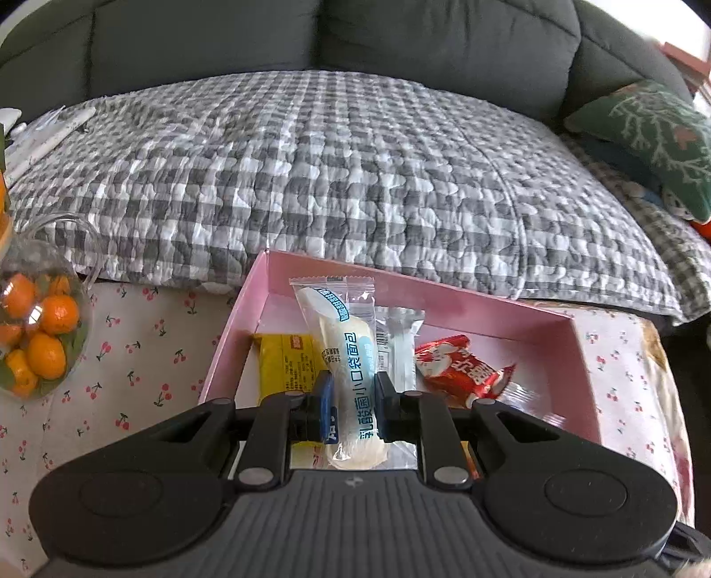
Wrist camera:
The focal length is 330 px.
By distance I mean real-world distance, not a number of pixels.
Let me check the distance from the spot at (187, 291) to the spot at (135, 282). roughly 49 millimetres
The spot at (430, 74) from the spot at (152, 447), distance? roughly 701 millimetres
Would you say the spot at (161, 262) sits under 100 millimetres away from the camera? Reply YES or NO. NO
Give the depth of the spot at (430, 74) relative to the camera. roughly 527 millimetres
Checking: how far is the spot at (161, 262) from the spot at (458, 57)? roughly 637 millimetres
